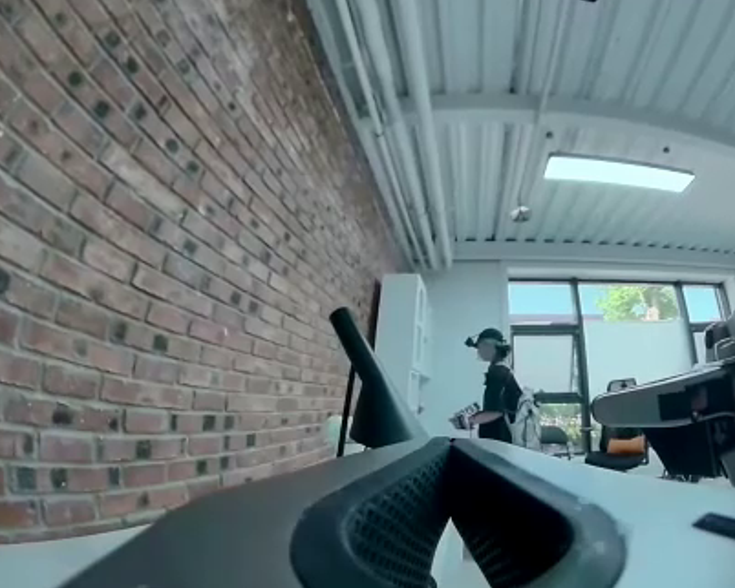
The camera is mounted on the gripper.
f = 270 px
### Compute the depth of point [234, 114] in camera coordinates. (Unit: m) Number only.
0.749

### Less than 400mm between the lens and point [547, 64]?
No

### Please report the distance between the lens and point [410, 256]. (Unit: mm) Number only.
3028

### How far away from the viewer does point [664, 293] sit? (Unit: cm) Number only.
233.5

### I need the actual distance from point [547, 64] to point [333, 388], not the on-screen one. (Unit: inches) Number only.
82.0

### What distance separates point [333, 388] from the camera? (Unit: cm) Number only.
139.9

